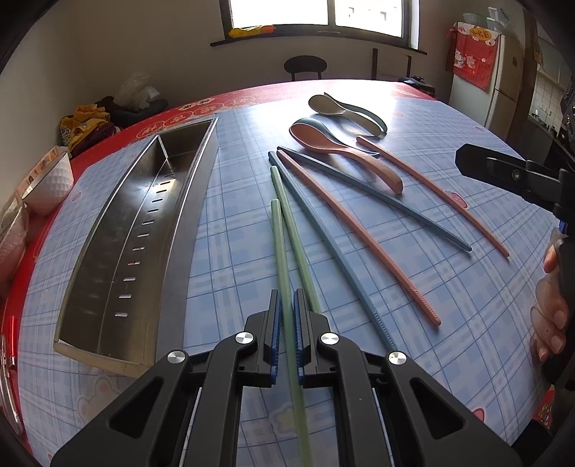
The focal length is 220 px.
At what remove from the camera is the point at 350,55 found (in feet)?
3.338

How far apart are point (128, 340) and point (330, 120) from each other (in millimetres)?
368

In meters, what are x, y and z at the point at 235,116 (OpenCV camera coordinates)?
(-0.091, -0.224, 0.352)

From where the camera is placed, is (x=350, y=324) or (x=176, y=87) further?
(x=176, y=87)

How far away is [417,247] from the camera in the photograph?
0.487 feet

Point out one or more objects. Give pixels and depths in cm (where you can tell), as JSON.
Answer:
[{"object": "white dimpled bowl", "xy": [50, 183]}, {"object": "tablecloth", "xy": [252, 230], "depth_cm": 17.1}, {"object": "metal tray", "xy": [144, 230], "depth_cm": 18.1}]

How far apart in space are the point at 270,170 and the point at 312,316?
162 mm

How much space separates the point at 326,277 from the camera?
14.0cm

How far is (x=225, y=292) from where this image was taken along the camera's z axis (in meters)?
0.138

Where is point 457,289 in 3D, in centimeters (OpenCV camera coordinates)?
(12.5, 3.6, 12.2)

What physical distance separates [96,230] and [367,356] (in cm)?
20.4

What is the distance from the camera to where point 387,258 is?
0.140 meters

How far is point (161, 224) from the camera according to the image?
0.184 metres

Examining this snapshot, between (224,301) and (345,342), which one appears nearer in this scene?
(345,342)

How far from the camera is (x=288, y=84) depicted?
1.666 ft

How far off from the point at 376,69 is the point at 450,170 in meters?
1.476

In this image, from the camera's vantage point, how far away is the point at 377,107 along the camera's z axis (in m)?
0.357

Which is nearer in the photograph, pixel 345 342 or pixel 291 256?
pixel 345 342
